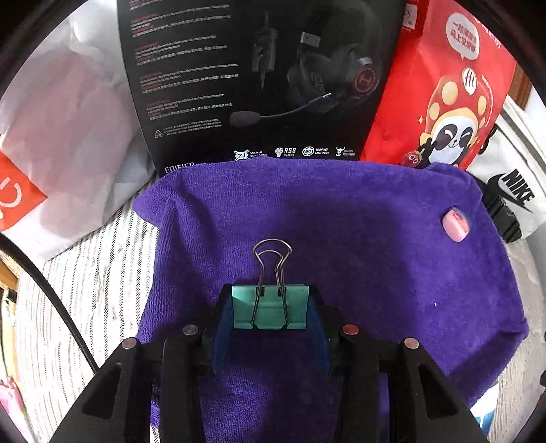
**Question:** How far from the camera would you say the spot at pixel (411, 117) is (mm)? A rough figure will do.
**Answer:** About 141 millimetres

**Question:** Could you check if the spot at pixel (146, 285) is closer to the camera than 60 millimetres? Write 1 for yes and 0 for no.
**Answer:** 0

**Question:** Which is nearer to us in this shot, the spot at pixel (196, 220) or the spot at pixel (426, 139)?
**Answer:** The spot at pixel (196, 220)

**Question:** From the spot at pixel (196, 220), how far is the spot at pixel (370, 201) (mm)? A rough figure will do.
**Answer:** About 141 millimetres

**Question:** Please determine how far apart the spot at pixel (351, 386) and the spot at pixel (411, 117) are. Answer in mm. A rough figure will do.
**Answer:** About 215 millimetres

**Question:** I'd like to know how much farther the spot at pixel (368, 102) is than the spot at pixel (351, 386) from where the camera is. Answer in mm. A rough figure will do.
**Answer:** About 96 millimetres

